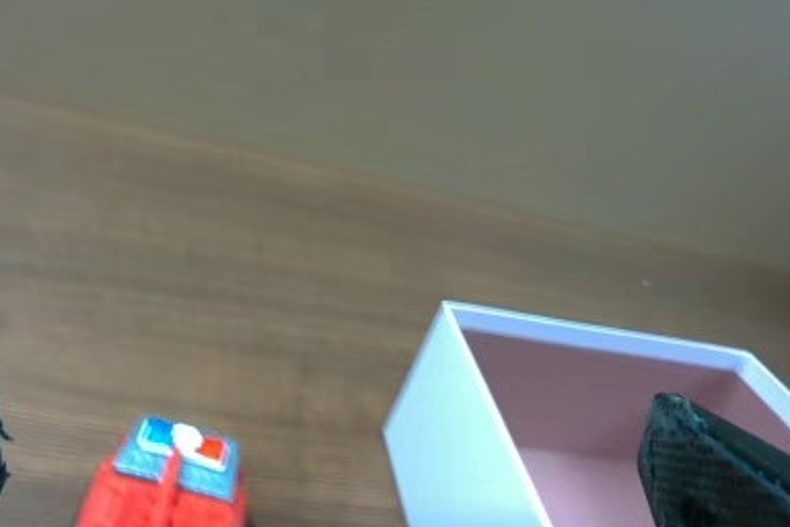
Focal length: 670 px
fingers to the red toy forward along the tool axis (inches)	3.0
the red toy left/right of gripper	left
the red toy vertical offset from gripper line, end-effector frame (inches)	down: 4.3
